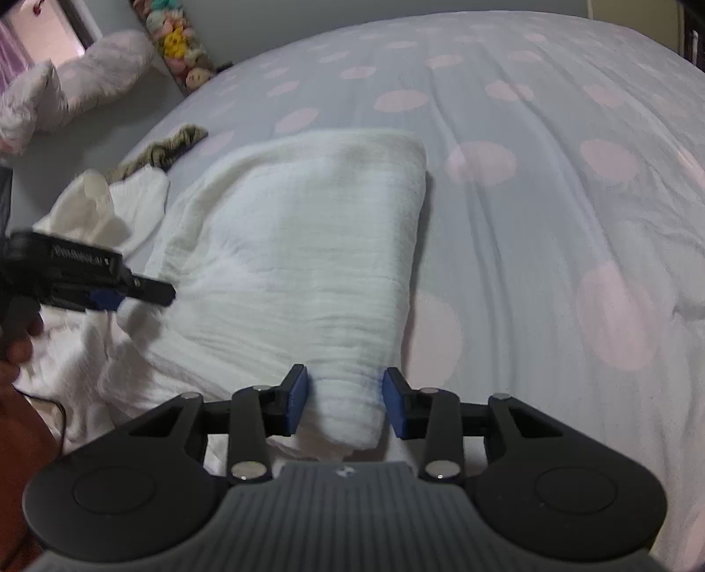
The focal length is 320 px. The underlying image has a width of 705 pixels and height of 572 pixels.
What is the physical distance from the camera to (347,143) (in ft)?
0.70

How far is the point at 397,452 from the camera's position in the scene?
0.418 ft

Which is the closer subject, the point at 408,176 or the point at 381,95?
the point at 408,176

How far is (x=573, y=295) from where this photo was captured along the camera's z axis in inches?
6.44

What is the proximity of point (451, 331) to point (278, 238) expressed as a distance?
0.363 feet

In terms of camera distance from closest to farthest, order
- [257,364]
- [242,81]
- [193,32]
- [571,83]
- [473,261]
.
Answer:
[257,364], [473,261], [571,83], [242,81], [193,32]

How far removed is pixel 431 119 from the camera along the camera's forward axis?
321 mm

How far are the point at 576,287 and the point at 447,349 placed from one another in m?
0.09

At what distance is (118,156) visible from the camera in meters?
1.30

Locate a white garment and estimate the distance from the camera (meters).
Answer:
(309, 247), 0.171 meters

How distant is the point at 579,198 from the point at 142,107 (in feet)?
6.90

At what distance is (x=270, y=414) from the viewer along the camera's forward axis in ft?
0.28

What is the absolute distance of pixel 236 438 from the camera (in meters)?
0.06

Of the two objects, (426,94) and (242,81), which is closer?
(426,94)

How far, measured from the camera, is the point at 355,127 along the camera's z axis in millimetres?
352

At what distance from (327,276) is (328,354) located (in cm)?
4.1

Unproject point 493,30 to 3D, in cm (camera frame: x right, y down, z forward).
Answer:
(33.4, -59.8, 52.3)

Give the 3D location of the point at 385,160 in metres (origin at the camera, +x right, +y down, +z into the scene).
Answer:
(0.023, -0.088, 0.214)

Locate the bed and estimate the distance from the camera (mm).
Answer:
(550, 145), 249 mm
